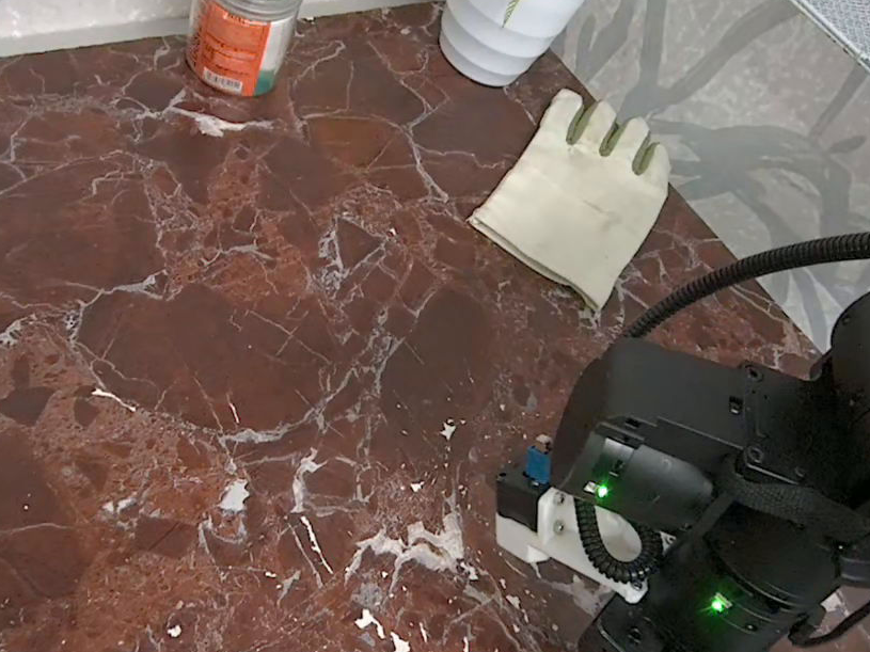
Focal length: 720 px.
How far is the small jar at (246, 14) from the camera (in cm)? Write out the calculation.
Physical size ≈ 8.0 cm
Opposite edges: (192, 0), (293, 26)
Size in the image = √((293 − 192)² + (26 − 0)²) = 104 px
Distance = focal length × physical size / size in the image = 720 × 8.0 / 104 = 55.4 cm
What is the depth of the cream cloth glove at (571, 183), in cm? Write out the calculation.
Physical size ≈ 13.2 cm
Opposite edges: (524, 152), (646, 234)
Size in the image = √((646 − 524)² + (234 − 152)²) = 147 px
Distance = focal length × physical size / size in the image = 720 × 13.2 / 147 = 64.7 cm
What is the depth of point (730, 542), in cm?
29.5
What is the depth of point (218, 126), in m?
0.579
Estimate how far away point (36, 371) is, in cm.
42.7
